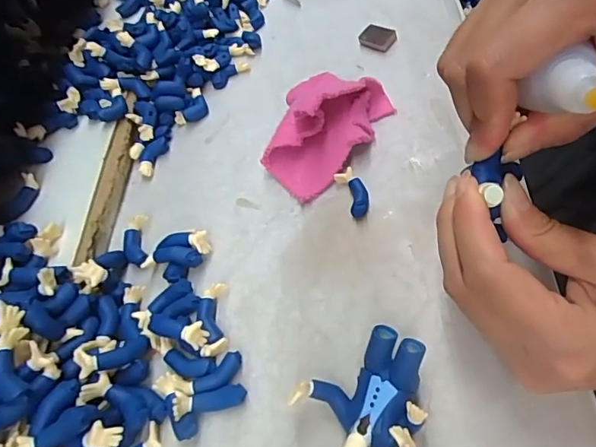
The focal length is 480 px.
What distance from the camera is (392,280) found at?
0.236m

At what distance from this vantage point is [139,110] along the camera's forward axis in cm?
31.9

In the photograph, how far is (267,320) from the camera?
241mm

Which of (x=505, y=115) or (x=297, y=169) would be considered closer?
(x=505, y=115)

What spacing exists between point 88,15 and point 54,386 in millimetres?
278

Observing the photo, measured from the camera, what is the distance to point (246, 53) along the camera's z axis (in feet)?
1.162

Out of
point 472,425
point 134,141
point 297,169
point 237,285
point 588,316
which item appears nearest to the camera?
point 588,316

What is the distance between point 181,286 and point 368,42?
20.5 cm

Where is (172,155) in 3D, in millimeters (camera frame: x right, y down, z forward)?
(-76, -43, 318)

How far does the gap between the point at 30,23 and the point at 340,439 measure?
1.182ft

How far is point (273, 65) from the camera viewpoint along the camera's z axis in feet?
1.131

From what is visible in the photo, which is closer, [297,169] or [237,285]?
[237,285]

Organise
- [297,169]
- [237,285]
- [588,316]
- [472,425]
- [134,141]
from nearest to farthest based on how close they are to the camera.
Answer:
1. [588,316]
2. [472,425]
3. [237,285]
4. [297,169]
5. [134,141]

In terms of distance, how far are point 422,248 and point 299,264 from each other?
0.210 feet

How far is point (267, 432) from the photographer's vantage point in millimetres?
214

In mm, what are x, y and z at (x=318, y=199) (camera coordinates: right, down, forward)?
(13, -14, 273)

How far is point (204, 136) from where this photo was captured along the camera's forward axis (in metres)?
0.319

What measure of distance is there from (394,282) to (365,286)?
0.015 m

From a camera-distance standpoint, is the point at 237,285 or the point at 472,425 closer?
the point at 472,425

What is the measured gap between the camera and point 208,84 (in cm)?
34.1

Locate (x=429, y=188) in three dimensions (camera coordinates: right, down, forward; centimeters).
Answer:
(7.3, -1.9, 26.0)

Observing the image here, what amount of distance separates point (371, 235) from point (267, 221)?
59 mm

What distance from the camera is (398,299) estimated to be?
9.03 inches
